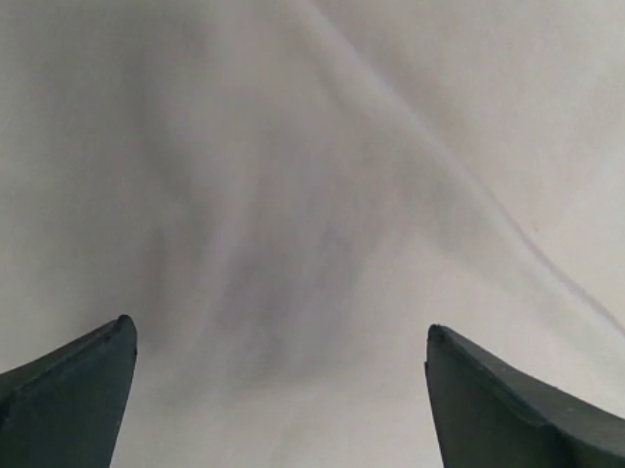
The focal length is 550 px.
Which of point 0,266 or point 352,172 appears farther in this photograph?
point 352,172

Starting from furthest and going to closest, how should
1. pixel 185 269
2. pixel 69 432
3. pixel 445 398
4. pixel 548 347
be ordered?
pixel 548 347 → pixel 185 269 → pixel 445 398 → pixel 69 432

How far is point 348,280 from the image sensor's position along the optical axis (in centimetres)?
20.9

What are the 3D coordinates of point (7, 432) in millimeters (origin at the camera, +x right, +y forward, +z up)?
(-48, 83, -31)

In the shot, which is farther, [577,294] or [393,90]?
[577,294]

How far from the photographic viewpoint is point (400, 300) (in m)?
0.22

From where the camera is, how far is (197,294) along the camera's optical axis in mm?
187

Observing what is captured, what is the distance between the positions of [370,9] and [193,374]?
0.14m

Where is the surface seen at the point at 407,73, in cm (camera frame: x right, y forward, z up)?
(3.1, 18.6, 5.3)

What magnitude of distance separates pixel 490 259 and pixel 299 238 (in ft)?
0.29

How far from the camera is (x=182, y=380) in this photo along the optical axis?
198 mm

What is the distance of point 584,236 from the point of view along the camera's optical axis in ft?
0.82

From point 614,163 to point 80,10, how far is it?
0.21m

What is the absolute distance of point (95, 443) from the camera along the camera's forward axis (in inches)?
4.63

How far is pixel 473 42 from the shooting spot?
0.19 meters

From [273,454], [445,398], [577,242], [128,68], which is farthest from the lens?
[577,242]

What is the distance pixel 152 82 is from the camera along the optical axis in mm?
158

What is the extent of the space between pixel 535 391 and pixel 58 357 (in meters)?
0.09

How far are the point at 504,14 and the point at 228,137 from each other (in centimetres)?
10.3

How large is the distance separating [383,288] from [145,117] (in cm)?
11.0

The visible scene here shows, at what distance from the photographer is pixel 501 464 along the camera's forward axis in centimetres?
9.2

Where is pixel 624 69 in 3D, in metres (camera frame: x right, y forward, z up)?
(0.122, 0.221, 0.064)

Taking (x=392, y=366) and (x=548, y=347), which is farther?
(x=548, y=347)
